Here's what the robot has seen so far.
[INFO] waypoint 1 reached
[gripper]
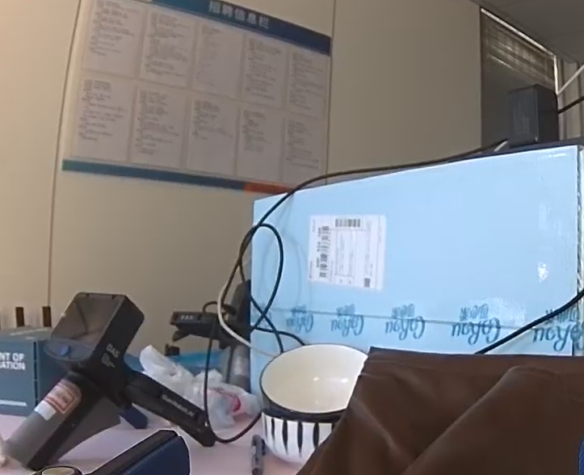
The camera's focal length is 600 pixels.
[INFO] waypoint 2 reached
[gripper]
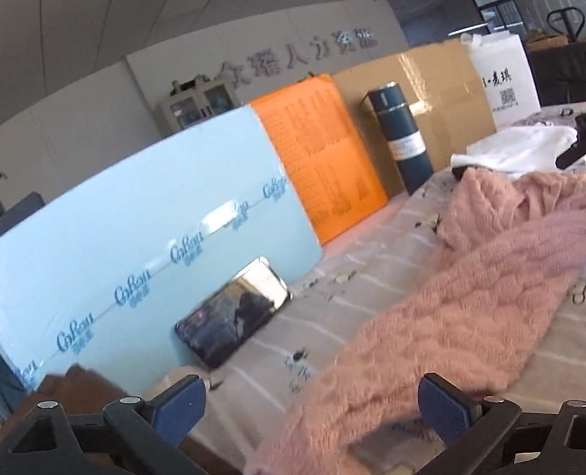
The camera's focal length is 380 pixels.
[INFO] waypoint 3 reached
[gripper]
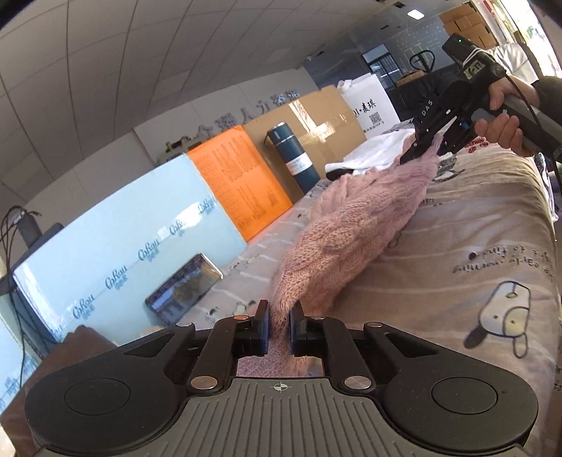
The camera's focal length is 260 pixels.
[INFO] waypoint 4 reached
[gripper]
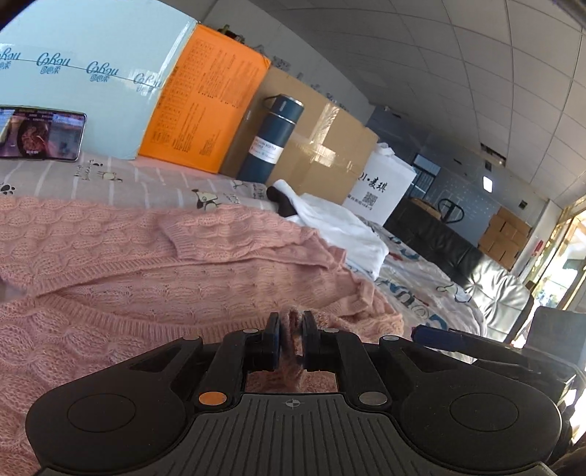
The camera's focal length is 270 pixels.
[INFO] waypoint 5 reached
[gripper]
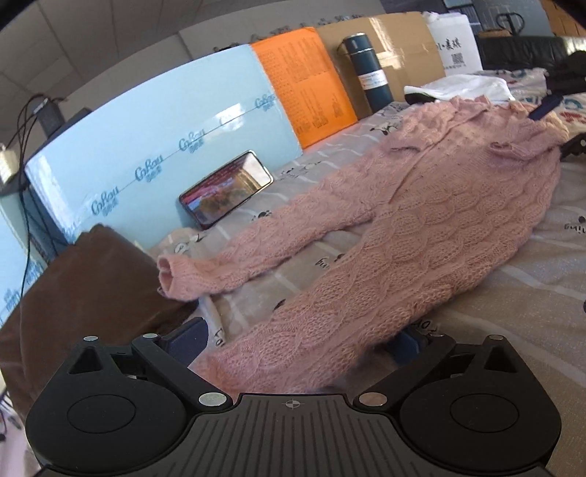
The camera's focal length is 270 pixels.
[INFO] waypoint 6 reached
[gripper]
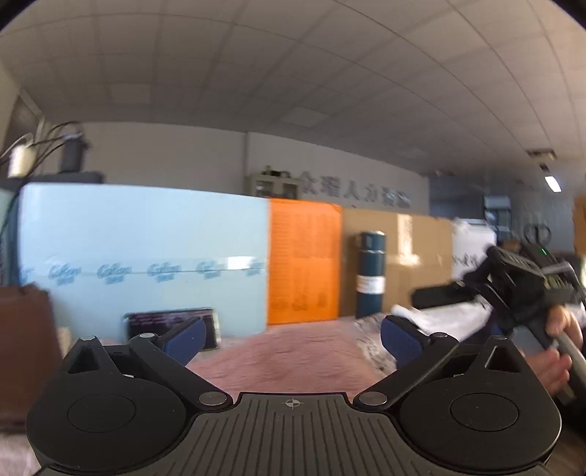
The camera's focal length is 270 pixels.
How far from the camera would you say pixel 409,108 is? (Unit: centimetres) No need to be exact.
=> Around 298 cm
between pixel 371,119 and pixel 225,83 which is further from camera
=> Pixel 371,119
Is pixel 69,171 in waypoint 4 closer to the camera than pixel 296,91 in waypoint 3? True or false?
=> True
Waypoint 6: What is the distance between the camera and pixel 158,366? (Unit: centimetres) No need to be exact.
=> Around 7 cm
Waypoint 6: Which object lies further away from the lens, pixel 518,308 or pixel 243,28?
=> Pixel 243,28
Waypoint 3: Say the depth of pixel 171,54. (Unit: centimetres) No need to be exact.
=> Around 233 cm
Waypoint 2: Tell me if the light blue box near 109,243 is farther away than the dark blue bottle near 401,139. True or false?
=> False
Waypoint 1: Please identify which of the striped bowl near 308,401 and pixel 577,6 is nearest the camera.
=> The striped bowl near 308,401
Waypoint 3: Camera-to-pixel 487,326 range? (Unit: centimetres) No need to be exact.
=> Around 12 cm
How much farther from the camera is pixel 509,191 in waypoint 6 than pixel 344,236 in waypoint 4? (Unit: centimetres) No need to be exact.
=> 421 cm
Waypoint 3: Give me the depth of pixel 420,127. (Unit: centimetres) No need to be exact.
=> Around 26 cm
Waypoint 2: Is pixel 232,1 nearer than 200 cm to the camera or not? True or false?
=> False
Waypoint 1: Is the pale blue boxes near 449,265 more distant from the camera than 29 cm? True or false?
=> True
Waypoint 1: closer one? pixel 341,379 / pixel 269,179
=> Pixel 341,379
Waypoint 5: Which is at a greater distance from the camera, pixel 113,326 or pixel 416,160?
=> Pixel 416,160
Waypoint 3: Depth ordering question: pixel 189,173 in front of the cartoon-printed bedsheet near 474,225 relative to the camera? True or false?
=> False
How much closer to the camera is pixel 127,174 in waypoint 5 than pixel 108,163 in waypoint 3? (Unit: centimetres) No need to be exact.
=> 303 cm
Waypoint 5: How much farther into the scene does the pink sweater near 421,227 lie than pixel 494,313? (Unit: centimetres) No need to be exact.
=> Around 7 cm
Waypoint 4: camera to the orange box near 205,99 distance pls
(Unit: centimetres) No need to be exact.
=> Around 47 cm
